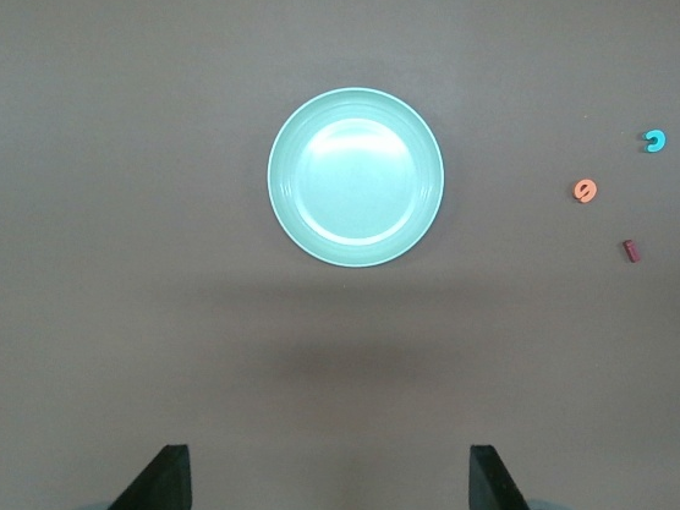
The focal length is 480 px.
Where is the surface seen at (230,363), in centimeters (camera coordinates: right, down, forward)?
(-13.7, 13.7, 59.4)

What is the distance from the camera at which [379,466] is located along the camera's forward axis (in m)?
0.609

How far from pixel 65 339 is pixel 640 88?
74.8 cm

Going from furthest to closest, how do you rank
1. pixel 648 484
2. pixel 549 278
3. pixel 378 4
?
pixel 648 484, pixel 549 278, pixel 378 4

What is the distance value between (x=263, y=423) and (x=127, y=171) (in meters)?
0.349

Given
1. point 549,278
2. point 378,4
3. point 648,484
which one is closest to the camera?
point 378,4

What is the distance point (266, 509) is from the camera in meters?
0.624

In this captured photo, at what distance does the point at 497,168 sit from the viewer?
54.9cm

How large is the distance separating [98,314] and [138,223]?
12.7 centimetres

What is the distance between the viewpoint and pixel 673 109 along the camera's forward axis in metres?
0.532

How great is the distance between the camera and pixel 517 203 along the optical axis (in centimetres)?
55.4

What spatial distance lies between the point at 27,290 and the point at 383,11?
532mm

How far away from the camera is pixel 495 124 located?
1.777 ft

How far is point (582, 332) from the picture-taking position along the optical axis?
1.884 ft

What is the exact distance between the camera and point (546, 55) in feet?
1.734

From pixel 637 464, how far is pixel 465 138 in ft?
1.597

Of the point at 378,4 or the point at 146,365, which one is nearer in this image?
the point at 378,4

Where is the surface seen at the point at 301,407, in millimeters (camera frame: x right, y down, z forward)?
(-49, 196, 600)

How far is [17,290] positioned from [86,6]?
0.338 m

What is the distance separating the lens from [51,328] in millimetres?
595

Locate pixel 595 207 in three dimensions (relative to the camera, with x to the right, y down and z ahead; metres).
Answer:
(0.304, -0.057, 0.551)
